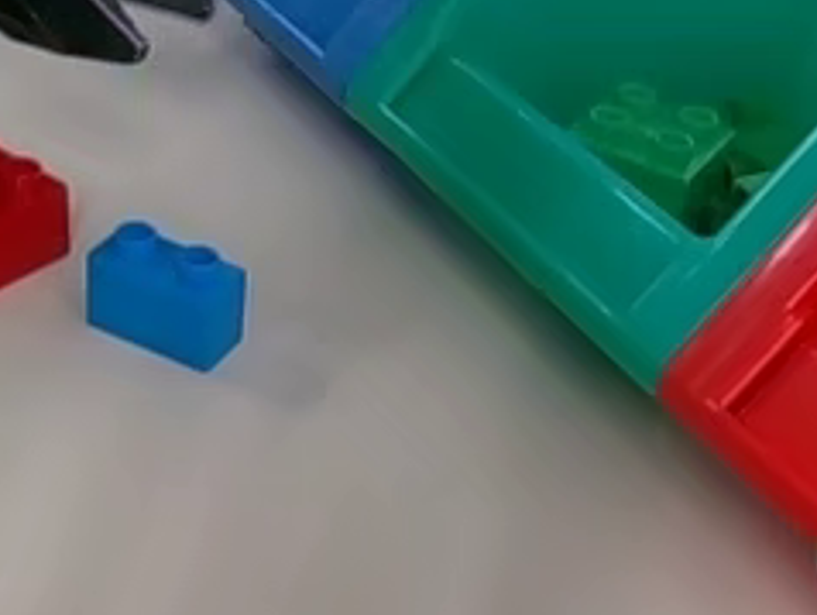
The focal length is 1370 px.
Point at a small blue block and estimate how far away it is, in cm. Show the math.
Location: (163, 297)
Edge pixels: (86, 262), (243, 325)
Size in pixels = sqrt((243 - 86)^2 + (325 - 262)^2) = 169 px
Physical size ≈ 3.6 cm
Distance = focal length * physical size / size in pixels = 1370 * 3.6 / 169 = 29.2 cm
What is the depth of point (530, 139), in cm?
30.1
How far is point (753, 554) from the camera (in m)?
0.264
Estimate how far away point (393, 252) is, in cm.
33.7
